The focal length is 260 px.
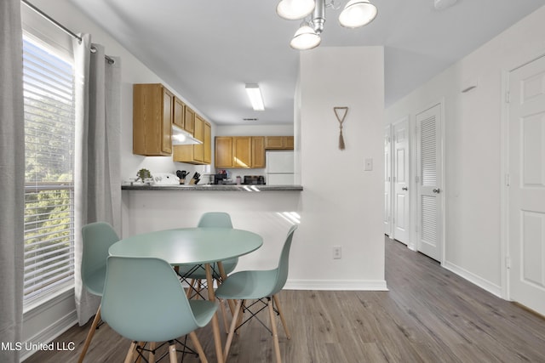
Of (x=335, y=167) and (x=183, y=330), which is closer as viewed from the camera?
(x=183, y=330)

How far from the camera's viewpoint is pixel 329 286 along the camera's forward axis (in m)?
2.61

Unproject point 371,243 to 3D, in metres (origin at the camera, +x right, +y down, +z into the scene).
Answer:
(1.01, 0.63, 2.62)

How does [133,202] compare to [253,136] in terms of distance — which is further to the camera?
[253,136]

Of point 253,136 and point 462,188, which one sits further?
point 253,136

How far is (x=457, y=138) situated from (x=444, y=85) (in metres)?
0.72

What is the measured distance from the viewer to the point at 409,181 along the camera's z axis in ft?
13.1

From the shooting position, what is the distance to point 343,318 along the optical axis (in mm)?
2045

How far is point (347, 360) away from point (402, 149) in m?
3.53

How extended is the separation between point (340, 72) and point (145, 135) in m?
2.15

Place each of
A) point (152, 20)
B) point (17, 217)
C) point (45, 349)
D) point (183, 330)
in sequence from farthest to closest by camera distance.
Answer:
point (152, 20) → point (45, 349) → point (17, 217) → point (183, 330)

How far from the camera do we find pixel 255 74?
3229mm

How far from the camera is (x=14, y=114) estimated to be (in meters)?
1.42

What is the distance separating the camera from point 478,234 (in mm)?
2695

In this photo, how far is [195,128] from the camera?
414 centimetres

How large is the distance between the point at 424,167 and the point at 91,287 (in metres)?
3.94

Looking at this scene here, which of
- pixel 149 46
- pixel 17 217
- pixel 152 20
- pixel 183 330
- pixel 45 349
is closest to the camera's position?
pixel 183 330

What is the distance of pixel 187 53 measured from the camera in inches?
107

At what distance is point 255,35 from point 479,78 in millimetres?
2332

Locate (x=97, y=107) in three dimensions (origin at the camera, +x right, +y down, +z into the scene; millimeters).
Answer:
(-1368, -579, 2010)

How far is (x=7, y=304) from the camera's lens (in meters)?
1.34

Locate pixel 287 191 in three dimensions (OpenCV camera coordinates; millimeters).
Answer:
(150, 103, 2582)

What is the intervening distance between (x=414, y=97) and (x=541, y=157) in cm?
207
